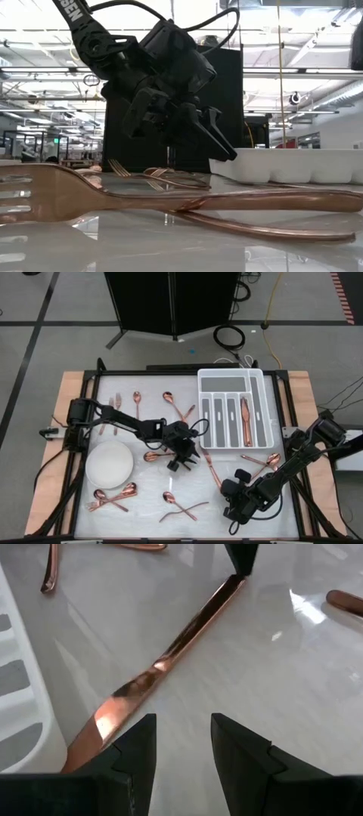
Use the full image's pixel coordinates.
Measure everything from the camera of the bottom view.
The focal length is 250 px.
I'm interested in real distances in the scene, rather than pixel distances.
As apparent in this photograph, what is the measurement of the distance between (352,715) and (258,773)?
4.48 inches

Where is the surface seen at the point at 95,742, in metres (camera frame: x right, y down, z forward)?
(-0.051, 0.037, 0.142)

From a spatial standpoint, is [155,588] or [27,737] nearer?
[27,737]

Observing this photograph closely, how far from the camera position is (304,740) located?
0.462 ft

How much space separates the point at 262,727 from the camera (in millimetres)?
146

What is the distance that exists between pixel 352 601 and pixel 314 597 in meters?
0.026

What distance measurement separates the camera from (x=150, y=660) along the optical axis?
0.176 metres

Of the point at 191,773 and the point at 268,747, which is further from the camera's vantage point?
the point at 191,773

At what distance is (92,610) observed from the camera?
0.208 metres

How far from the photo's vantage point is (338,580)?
21.7 cm

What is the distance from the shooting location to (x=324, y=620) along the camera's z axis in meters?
0.192

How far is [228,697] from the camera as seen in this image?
158 millimetres

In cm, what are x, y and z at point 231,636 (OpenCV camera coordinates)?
(3.7, -3.3, 18.7)

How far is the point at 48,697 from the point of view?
106 mm

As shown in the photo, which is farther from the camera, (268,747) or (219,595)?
(219,595)

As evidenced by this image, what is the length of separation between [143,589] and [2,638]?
0.395 ft

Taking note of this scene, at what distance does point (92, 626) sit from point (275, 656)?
143mm
